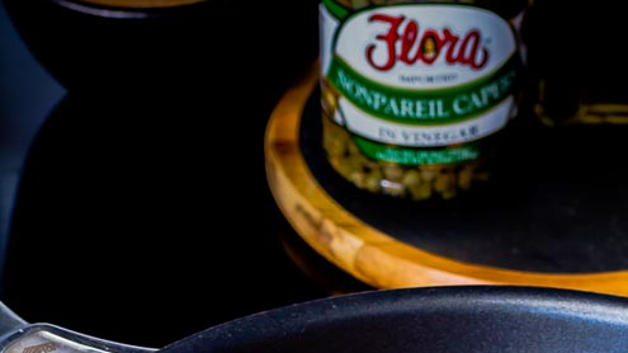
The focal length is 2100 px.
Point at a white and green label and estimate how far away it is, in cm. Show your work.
Position in the image: (420, 76)
Endpoints: (321, 61), (514, 94)
Size in pixels = sqrt((514 - 321)^2 + (94 - 61)^2) = 196 px
Real size ≈ 6.4 cm
Depth = focal length * real size / size in pixels = 2100 * 6.4 / 196 = 68.6 cm
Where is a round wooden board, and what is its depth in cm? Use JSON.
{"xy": [590, 203], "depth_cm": 73.0}
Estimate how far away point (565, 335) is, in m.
0.65
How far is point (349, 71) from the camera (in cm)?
69.1
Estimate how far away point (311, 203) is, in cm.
72.1
